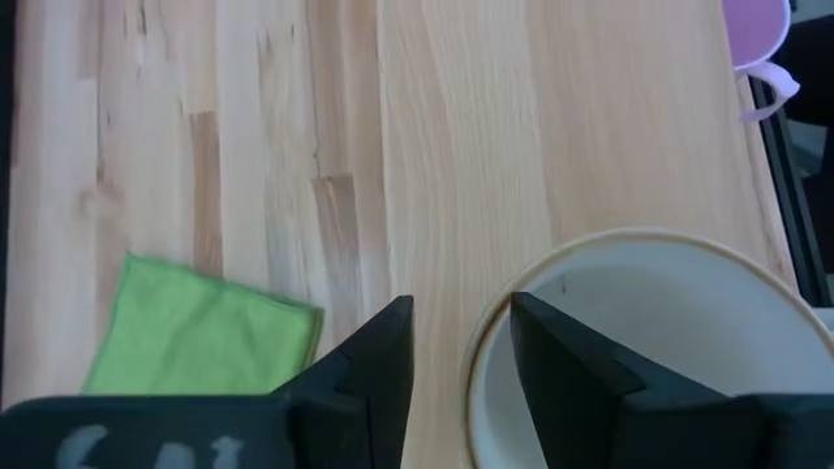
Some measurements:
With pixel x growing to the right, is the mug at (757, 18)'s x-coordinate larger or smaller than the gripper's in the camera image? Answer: larger
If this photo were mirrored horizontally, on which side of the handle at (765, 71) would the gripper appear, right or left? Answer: right
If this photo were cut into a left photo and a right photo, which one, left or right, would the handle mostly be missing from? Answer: left
